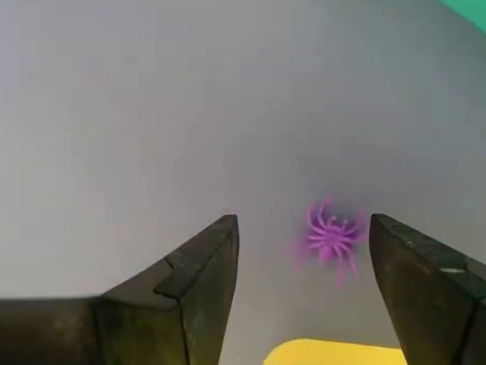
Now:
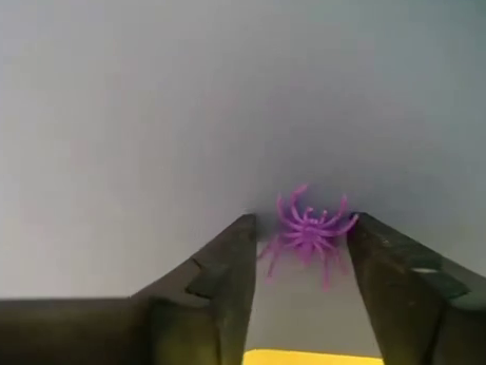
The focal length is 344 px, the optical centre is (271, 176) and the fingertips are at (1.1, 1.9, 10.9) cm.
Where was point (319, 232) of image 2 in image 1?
[340, 238]
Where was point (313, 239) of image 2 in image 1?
[334, 243]
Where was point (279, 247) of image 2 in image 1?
[303, 248]
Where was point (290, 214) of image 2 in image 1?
[317, 222]
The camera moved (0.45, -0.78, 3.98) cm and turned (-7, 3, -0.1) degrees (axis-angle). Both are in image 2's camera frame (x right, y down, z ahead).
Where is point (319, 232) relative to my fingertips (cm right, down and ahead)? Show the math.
Match in image 1: (340, 238)
Lens distortion: small
Without the rotation = (340, 238) rotated by (7, -3, 0.1) degrees = (321, 195)
Parallax in y = 195 - 232 = -37 px
Pixels from centre = 195 - 176 = 19 px
Depth = (focal length * move down - pixels from centre * move ahead) / parallax = (344 * (-0.78) - 19 * 3.98) / (-37) = (-268.32 - 75.62) / (-37) = -343.94 / (-37) = 9.3 cm
Right of the camera = (x - centre x) * depth / focal length = (319 - 271) * 9.3 / 344 = 1.3 cm
Down from the camera = (y - centre y) * depth / focal length = (232 - 176) * 9.3 / 344 = 1.5 cm
From the fingertips = (right, down, depth) - fingertips = (1.3, 1.5, 9.3) - (1.1, 1.9, 10.9) = (0.2, -0.4, -1.6) cm
Between the fingers? yes
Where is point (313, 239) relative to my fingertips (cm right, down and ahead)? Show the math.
Match in image 1: (334, 243)
Lens distortion: small
Without the rotation = (334, 243) rotated by (7, -3, 0.1) degrees = (315, 200)
Parallax in y = 200 - 239 = -39 px
Pixels from centre = 200 - 176 = 24 px
Depth = (focal length * move down - pixels from centre * move ahead) / parallax = (344 * (-0.78) - 24 * 3.98) / (-39) = (-268.32 - 95.52) / (-39) = -363.84 / (-39) = 9.3 cm
Right of the camera = (x - centre x) * depth / focal length = (313 - 271) * 9.3 / 344 = 1.1 cm
Down from the camera = (y - centre y) * depth / focal length = (239 - 176) * 9.3 / 344 = 1.7 cm
From the fingertips = (right, down, depth) - fingertips = (1.1, 1.7, 9.3) - (1.1, 1.9, 10.9) = (0.0, -0.2, -1.6) cm
Between the fingers? yes
